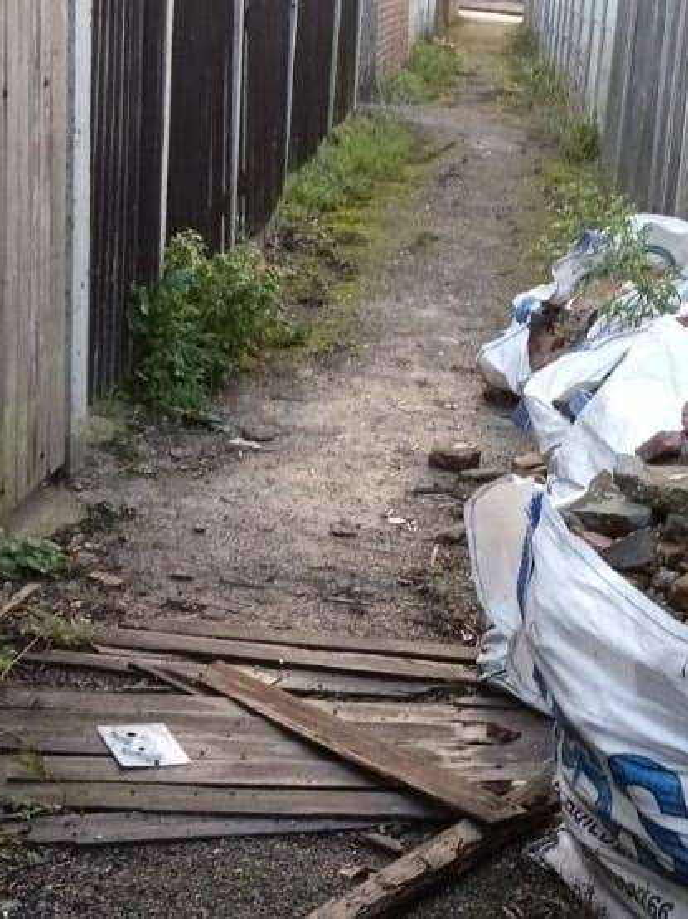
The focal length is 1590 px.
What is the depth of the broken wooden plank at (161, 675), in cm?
417.6
